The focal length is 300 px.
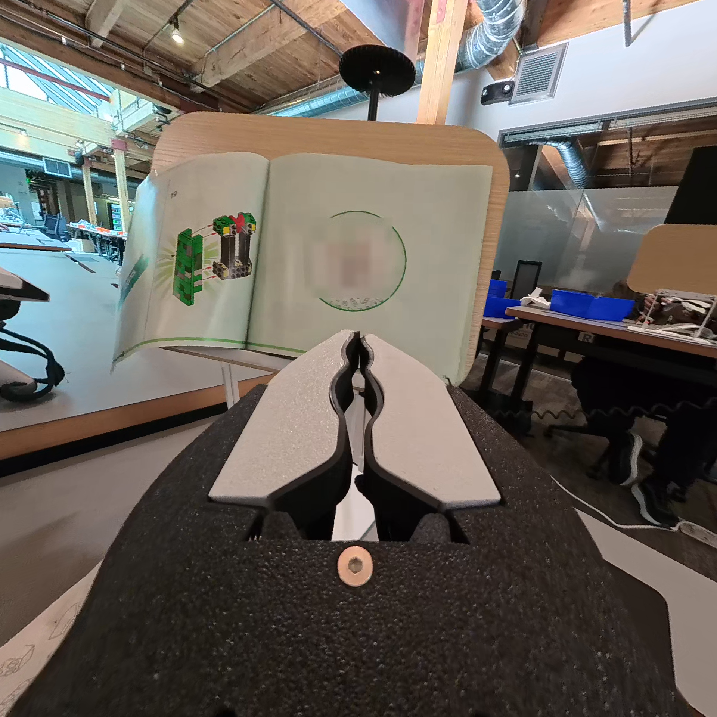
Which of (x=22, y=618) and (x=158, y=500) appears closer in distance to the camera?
(x=158, y=500)

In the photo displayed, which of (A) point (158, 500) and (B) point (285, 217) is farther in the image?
(B) point (285, 217)

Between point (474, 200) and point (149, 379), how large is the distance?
483mm

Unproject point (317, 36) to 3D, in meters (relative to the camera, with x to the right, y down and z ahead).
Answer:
(-0.412, -3.275, 3.058)

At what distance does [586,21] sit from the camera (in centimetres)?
258.5

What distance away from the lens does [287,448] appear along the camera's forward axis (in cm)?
7.4

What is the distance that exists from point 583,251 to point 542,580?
3750mm

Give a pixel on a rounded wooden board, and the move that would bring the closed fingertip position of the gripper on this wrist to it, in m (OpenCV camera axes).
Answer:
[329, 132], offset (-0.026, -0.191, 0.124)

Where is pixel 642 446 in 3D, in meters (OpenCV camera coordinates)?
(1.563, 0.485, 1.653)

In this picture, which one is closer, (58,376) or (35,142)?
(58,376)

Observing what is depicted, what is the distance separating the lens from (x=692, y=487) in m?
1.667

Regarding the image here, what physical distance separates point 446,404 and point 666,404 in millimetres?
1503

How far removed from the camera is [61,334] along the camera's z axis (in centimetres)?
57.4

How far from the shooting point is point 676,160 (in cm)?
267.1

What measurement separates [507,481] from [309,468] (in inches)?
1.76

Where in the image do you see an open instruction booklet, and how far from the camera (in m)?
[271,252], 0.266 m

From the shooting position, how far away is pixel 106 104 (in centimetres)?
485.1

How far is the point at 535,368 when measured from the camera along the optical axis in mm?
3487

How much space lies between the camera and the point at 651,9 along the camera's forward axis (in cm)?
235.2
